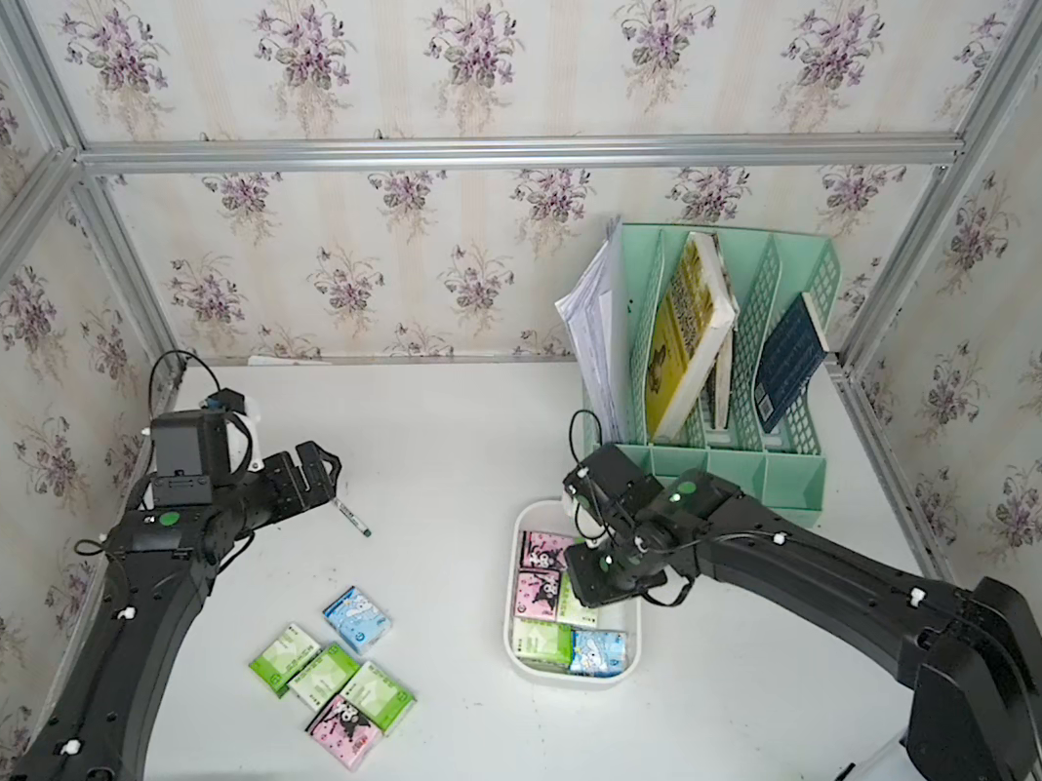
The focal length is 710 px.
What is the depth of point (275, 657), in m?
0.870
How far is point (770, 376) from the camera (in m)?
1.117
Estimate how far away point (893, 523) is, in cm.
103.4
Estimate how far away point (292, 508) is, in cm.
72.3
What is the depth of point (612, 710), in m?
0.855
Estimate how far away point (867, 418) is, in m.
1.215
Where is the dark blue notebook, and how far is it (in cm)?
(782, 372), 108.7 cm
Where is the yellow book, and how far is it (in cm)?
(675, 381), 101.0 cm
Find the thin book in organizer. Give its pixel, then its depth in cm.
(723, 382), 105.5 cm
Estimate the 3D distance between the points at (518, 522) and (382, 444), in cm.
37.2
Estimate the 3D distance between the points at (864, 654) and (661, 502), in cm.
18.8
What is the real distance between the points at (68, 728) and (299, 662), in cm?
44.9
